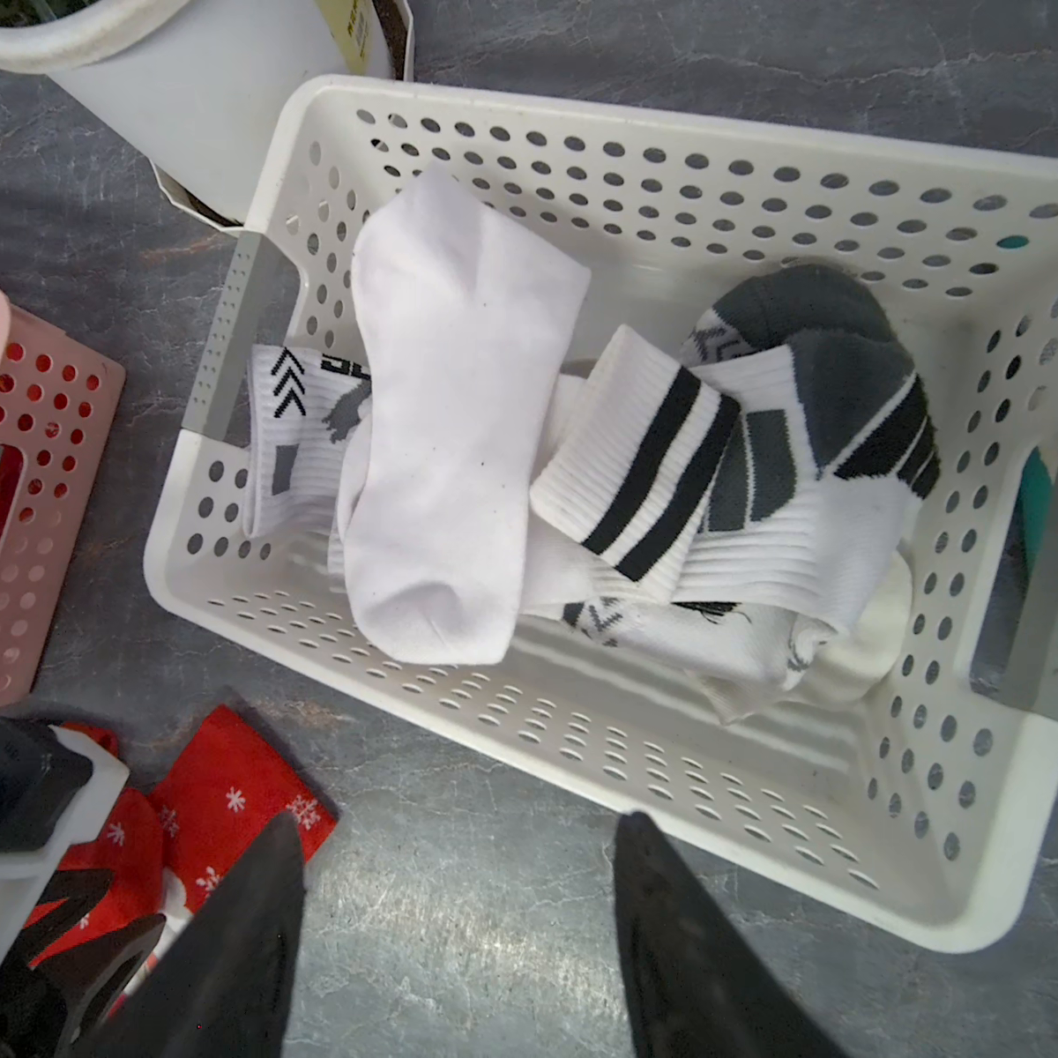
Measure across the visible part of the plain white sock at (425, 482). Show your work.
True size ≈ 16.1 cm
Edge pixels: (389, 654), (484, 205)
Size in pixels = √((484 − 389)² + (654 − 205)²) = 459 px
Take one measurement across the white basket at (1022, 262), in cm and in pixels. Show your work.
True size ≈ 20.7 cm
Edge pixels: (565, 787), (766, 125)
Size in pixels = √((766 − 565)² + (787 − 125)²) = 692 px
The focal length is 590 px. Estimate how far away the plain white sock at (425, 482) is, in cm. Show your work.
Depth = focal length × true size / size in pixels = 590 × 16.1 / 459 = 20.7 cm
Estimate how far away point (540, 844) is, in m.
0.264
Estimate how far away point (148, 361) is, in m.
0.345
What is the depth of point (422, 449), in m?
0.225
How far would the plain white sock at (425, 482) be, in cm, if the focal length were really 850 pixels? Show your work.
Depth = focal length × true size / size in pixels = 850 × 16.1 / 459 = 29.8 cm
